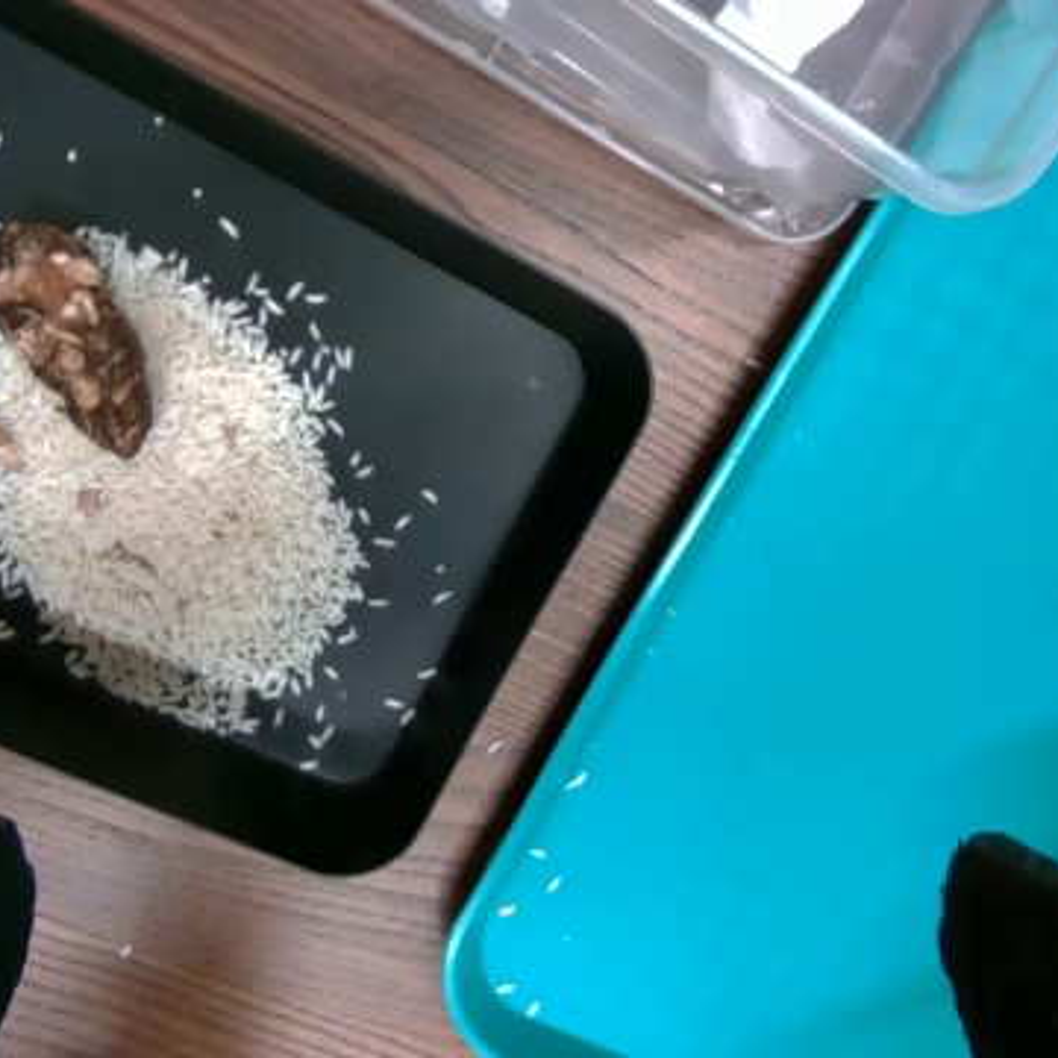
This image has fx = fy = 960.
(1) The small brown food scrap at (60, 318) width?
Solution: 3 cm.
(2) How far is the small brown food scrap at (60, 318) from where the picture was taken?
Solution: 26 cm.
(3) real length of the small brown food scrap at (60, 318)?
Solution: 7 cm.
